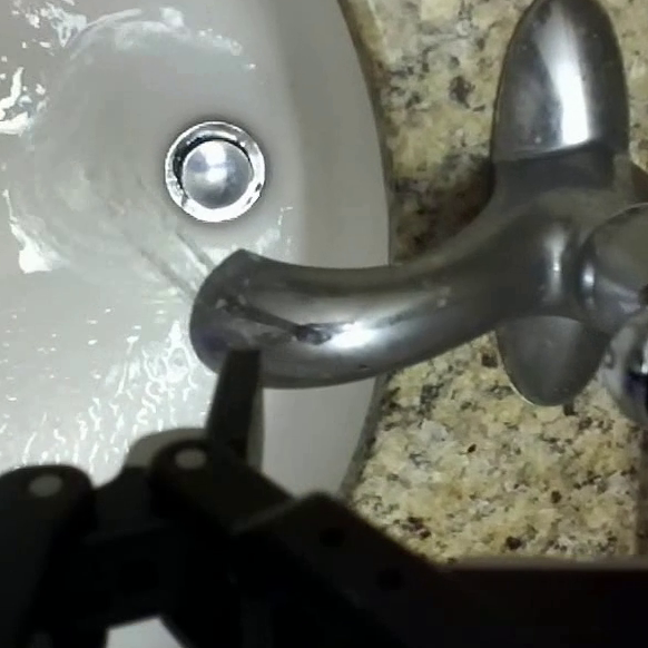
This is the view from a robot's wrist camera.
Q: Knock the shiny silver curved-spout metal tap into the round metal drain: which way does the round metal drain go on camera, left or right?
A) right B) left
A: B
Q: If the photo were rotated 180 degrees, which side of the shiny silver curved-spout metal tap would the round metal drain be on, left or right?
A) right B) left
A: A
